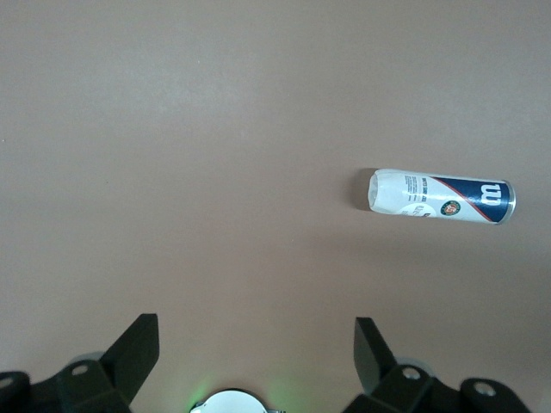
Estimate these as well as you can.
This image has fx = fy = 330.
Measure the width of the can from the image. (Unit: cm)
Somewhere near 6.7 cm.
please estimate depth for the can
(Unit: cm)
I'd say 52.1 cm.
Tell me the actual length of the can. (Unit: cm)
Roughly 22.6 cm at its longest.
